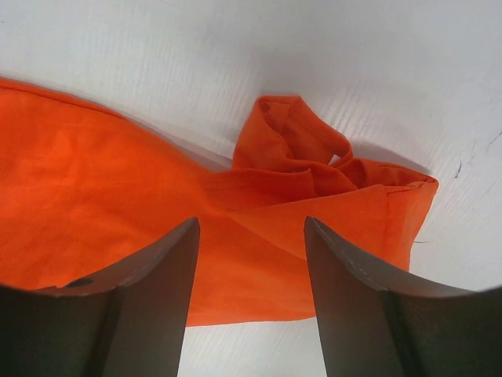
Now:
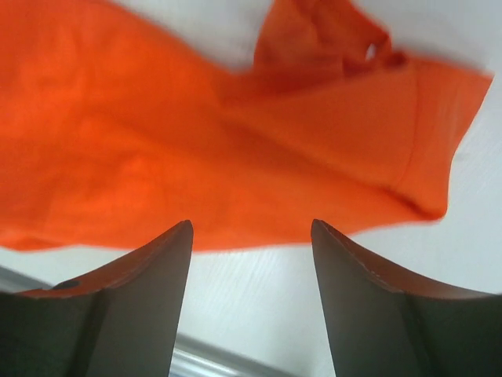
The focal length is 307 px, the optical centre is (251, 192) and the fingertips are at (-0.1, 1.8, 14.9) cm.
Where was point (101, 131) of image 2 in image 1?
[90, 217]
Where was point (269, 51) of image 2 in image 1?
[246, 158]
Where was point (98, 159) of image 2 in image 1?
[86, 242]
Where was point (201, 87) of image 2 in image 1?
[187, 184]
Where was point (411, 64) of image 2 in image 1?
[372, 179]
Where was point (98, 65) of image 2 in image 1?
[91, 161]
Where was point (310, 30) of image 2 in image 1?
[281, 143]
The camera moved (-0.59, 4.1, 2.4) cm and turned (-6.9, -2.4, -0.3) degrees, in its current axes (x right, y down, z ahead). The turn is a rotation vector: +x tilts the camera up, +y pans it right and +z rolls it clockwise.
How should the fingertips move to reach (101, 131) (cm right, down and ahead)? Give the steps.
Same point in image 1: (90, 217)
Lens distortion: small
Corrected for the turn = (90, 217) rotated by (6.9, 2.4, 0.3) degrees = (106, 179)
Parallax in y = 179 - 131 = 48 px
Pixels from centre = 179 - 192 = -13 px
Depth = (focal length × move down - pixels from centre × move ahead) / parallax = (307 × 4.1 - (-13) × 2.4) / 48 = (1258.7 - (-31.2)) / 48 = 1289.9 / 48 = 26.9 cm
Right of the camera ≈ -13.3 cm
Down from the camera ≈ -5.4 cm
From the fingertips = (right, down, depth) - fingertips = (-13.3, -5.4, 26.9) - (-0.1, 1.8, 14.9) = (-13.2, -7.2, 12.0) cm
Between the fingers? no
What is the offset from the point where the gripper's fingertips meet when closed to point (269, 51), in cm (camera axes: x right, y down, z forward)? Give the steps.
Same point in image 1: (246, 158)
Lens distortion: small
Corrected for the turn = (246, 158) rotated by (6.9, 2.4, 0.3) degrees = (259, 120)
Parallax in y = 120 - 51 = 69 px
Pixels from centre = 120 - 192 = -72 px
Depth = (focal length × move down - pixels from centre × move ahead) / parallax = (307 × 4.1 - (-72) × 2.4) / 69 = (1258.7 - (-172.8)) / 69 = 1431.5 / 69 = 20.7 cm
Right of the camera = (x - centre x) × depth / focal length = (269 - 251) × 20.7 / 307 = 1.2 cm
Down from the camera = (y - centre y) × depth / focal length = (51 - 192) × 20.7 / 307 = -9.5 cm
From the fingertips = (right, down, depth) - fingertips = (1.2, -9.5, 20.7) - (-0.1, 1.8, 14.9) = (1.3, -11.3, 5.8) cm
Between the fingers? no
